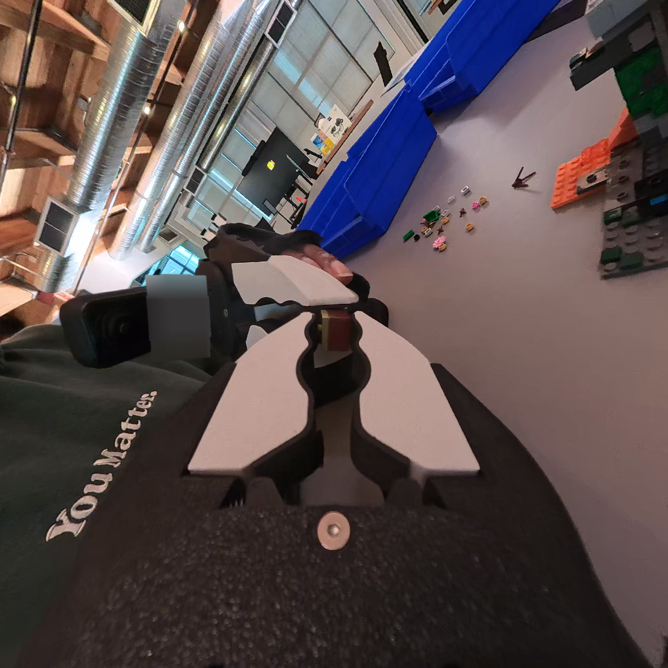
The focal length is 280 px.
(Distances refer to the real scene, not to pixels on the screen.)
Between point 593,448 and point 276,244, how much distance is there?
193 mm

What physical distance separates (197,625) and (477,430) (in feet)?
0.22

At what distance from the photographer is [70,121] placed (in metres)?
3.27

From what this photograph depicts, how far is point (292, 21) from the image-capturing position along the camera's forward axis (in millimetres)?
4884

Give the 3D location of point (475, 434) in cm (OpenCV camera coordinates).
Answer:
(3.6, 2.5, 7.1)

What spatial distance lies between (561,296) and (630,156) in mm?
105

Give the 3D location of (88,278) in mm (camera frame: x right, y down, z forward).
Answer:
(-3874, -880, 4417)

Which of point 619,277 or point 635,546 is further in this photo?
point 619,277

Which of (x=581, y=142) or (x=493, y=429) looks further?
(x=581, y=142)

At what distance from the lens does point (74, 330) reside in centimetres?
16.0

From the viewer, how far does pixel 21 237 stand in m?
3.39

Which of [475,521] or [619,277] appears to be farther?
[619,277]

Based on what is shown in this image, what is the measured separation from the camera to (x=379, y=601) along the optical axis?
4.2 centimetres

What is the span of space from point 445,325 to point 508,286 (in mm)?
53

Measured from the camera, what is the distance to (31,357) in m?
0.27

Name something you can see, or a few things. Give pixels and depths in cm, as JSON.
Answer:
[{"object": "thin tan plate", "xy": [323, 326], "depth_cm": 13.0}]

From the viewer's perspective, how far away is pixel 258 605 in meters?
0.04

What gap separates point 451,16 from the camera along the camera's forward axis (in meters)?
0.58
